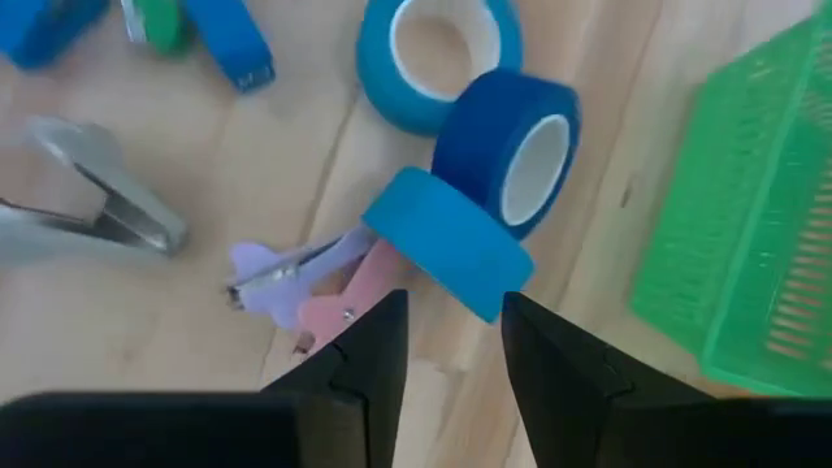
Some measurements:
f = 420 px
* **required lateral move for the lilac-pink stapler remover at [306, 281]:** Left.
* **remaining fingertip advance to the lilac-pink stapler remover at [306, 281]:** 3.2 cm.
